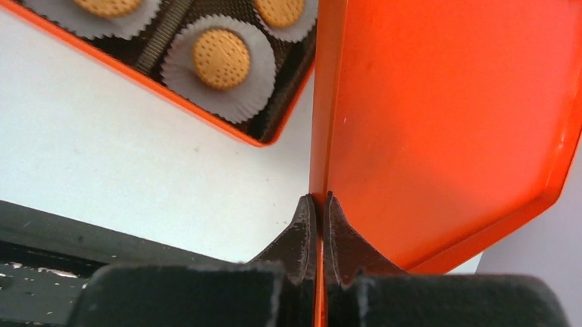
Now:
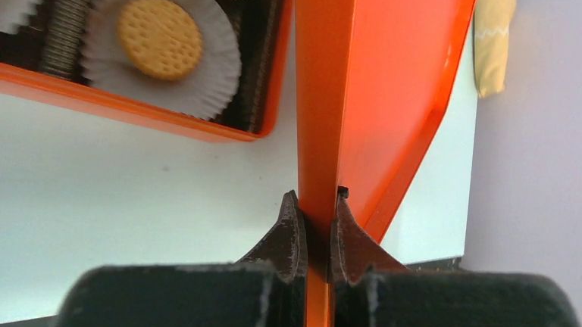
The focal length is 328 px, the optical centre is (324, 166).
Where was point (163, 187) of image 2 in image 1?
[191, 163]
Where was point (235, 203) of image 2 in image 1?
[241, 193]
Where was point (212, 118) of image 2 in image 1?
[239, 124]
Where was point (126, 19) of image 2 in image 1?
[200, 42]
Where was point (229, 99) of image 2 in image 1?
[256, 112]
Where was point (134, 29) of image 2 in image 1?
[203, 50]
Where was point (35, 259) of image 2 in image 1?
[95, 183]
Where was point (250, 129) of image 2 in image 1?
[261, 139]
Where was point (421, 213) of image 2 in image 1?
hidden
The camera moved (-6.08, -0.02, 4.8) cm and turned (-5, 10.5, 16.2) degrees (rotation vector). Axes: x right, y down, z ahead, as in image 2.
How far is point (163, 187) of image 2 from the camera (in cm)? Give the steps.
Same point in image 1: (191, 163)
Lens distortion: small
Without the rotation = (191, 163) rotated by (5, -10.5, -16.2) degrees = (116, 183)
Shift in x = 116 - 163 = -47 px
Pixels from centre = 116 - 324 = -208 px
Depth = (focal length * move right - pixels from centre * move ahead) / shift = (328 * (-6.08) - (-208) * 4.8) / (-47) = (-1994.24 - (-998.4)) / (-47) = -995.84 / (-47) = 21.2 cm
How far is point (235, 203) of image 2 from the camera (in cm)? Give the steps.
Same point in image 1: (241, 193)
Lens distortion: small
Without the rotation = (241, 193) rotated by (5, -10.5, -16.2) degrees = (182, 198)
Shift in x = 182 - 235 = -53 px
Pixels from centre = 182 - 324 = -142 px
Depth = (focal length * move right - pixels from centre * move ahead) / shift = (328 * (-6.08) - (-142) * 4.8) / (-53) = (-1994.24 - (-681.6)) / (-53) = -1312.64 / (-53) = 24.8 cm
